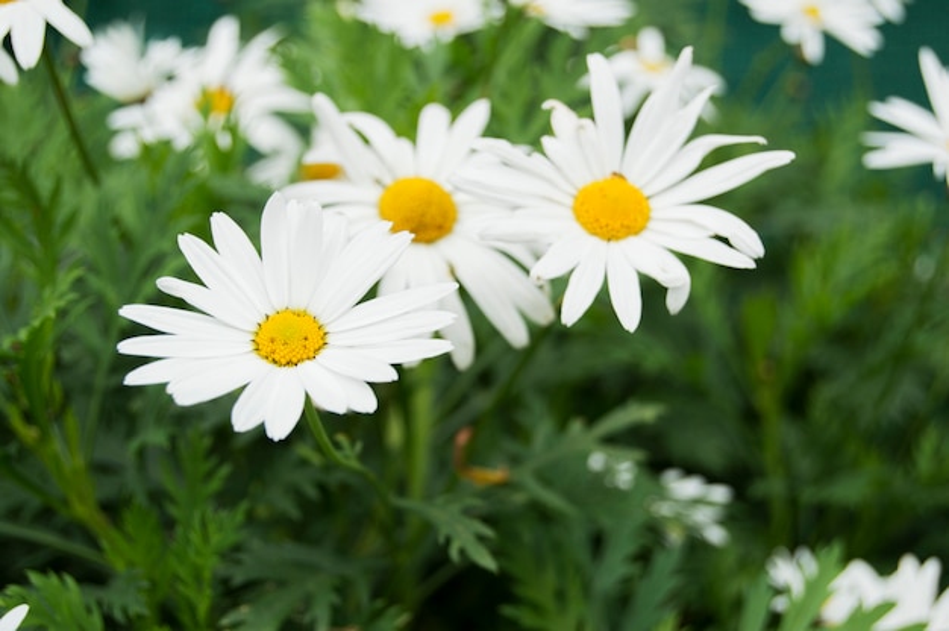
**Which is farther away in this picture, the flower stem seen at (68, 117) or the white flower in foreground seen at (285, 319)?**
flower stem

**How far does the yellow pollen disc seen at (419, 208) lie from the point of view of this shot, in cm?**
33

